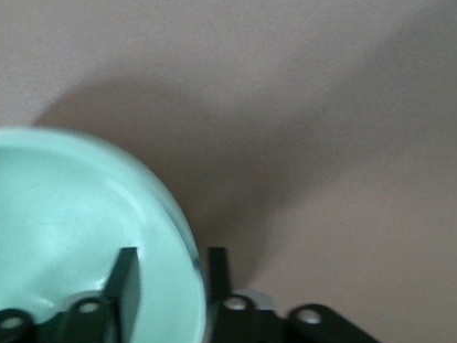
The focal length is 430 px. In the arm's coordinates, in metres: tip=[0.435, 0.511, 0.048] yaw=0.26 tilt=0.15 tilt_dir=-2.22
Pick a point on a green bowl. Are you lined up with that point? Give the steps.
Green bowl: pixel (0, 244)
Spot straight below the gripper: (178, 250)
Gap right in the picture ≈ -0.079 m
Gap up in the picture ≈ -0.003 m
Picture right, in the arm's axes = (cos(yaw), sin(yaw)) = (cos(0.26), sin(0.26)) = (0.966, 0.257)
Picture up, in the arm's axes = (-sin(yaw), cos(yaw)) = (-0.257, 0.966)
Move = gap right × picture right + gap up × picture up = -0.079 × (0.966, 0.257) + (-0.003) × (-0.257, 0.966) = (-0.076, -0.023) m
New position = tip + move = (0.435, 0.511) + (-0.076, -0.023) = (0.359, 0.488) m
Length of the move = √((-0.076)² + (-0.023)²) = 0.079 m
Lined up (within 0.02 m)? 0.079 ≥ 0.02, so no
